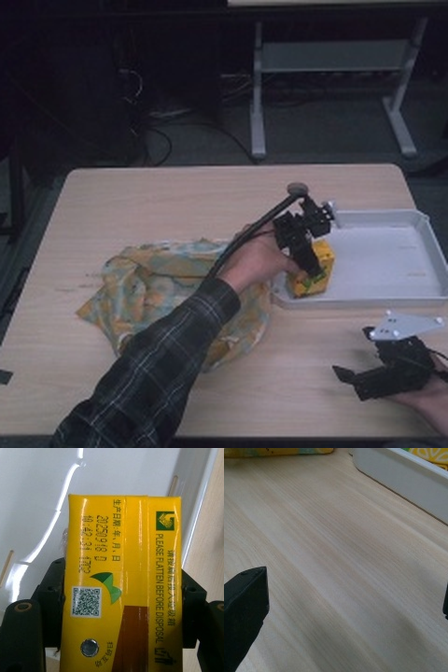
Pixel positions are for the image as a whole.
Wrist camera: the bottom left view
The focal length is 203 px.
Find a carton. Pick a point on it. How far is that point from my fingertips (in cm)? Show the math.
Where the fingertips would meet: pixel (111, 573), depth ≈ 11.4 cm
Carton: pixel (122, 578), depth ≈ 7.1 cm
Forward = object depth - fingertip depth = 7.1 - 11.4 = -4.3 cm
Right of the fingertips ≈ 0.0 cm
Down from the fingertips ≈ -0.1 cm
Distance = √(forward² + right² + down²) = √((-4.3)² + 0.0² + (-0.1)²) = 4.3 cm
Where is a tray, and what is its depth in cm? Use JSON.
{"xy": [3, 508], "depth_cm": 18.9}
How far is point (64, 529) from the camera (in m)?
0.186
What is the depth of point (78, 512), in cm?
7.3
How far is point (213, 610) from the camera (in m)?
0.068
